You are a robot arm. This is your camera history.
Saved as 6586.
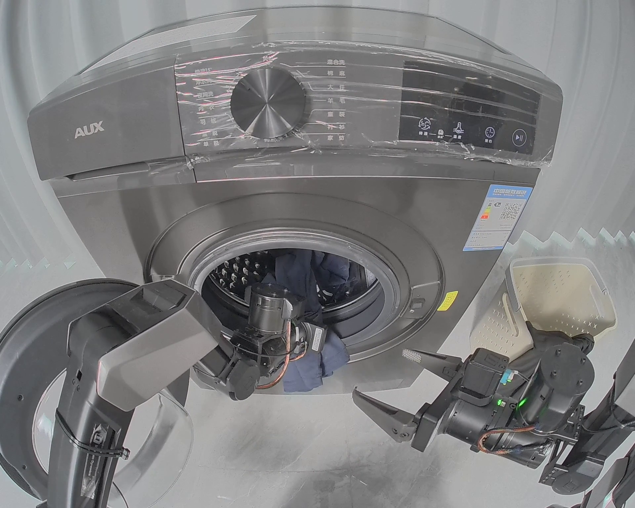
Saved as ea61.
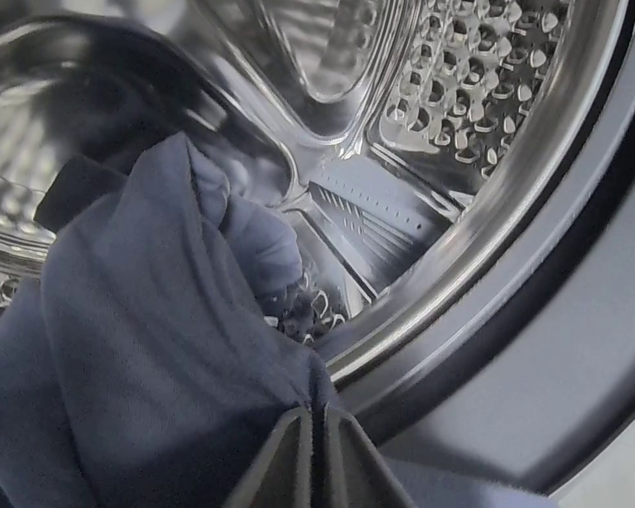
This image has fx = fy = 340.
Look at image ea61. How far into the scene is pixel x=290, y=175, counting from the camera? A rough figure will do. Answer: 13 in.
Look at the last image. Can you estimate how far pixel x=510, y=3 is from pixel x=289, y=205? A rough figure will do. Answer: 10 in.
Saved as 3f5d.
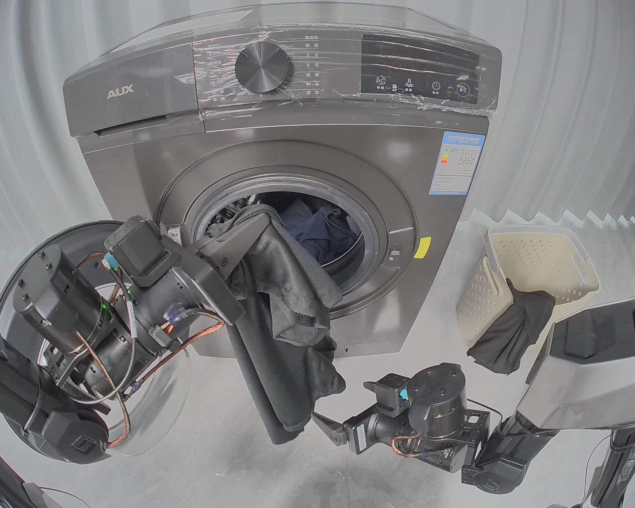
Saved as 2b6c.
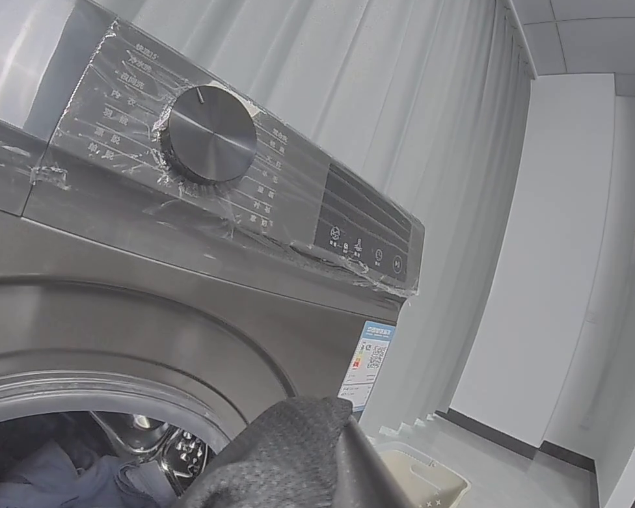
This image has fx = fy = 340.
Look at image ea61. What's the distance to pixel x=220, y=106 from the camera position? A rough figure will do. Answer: 10 in.
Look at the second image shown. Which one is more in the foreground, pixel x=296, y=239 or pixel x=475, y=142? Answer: Pixel x=475, y=142.
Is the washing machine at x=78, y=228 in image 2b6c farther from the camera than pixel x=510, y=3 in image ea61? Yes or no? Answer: No.
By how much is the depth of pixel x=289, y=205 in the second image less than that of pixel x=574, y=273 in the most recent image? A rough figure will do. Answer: 65 in.
